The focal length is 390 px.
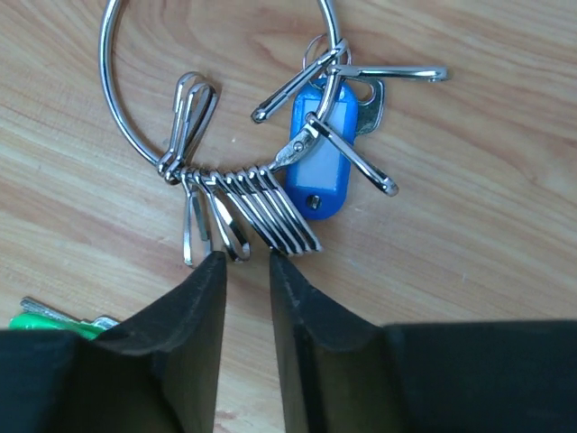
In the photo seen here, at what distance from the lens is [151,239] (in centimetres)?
15.1

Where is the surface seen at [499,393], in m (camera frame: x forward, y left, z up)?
(0.032, -0.017, -0.014)

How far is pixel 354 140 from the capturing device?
13.9cm

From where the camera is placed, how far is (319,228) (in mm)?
148

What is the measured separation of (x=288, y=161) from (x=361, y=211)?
34 mm

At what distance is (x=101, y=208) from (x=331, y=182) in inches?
3.55

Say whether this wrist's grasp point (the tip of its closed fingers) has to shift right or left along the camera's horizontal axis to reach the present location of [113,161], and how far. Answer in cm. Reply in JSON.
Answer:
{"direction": "left", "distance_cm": 4.8}

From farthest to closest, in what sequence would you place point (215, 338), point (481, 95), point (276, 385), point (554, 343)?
1. point (276, 385)
2. point (481, 95)
3. point (215, 338)
4. point (554, 343)

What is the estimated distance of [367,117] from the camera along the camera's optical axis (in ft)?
0.45

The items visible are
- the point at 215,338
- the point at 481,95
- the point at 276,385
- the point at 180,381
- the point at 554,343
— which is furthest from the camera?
the point at 276,385

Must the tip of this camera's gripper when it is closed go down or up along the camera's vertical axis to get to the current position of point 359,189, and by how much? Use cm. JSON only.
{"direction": "up", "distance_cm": 2.7}

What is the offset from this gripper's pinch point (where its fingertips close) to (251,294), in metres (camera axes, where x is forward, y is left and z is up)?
(0.008, -0.004, -0.014)

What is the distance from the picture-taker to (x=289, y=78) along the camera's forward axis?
0.441 ft

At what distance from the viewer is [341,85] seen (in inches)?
5.13

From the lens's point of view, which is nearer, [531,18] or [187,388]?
[187,388]

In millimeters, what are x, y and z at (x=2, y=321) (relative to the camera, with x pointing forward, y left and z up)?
(162, 129, -48)

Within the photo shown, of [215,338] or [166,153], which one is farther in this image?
[166,153]

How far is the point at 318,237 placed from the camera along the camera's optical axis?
0.489ft

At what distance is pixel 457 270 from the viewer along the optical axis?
0.15 metres

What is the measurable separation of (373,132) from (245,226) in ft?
0.19

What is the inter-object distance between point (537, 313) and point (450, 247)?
44mm

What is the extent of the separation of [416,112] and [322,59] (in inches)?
1.46

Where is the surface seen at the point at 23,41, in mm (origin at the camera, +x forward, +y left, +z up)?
(132, 97, 64)

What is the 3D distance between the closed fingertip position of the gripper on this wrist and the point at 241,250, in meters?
0.004

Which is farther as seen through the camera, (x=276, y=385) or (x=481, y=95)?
(x=276, y=385)

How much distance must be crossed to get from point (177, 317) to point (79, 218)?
0.302 feet

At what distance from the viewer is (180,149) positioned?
139 mm
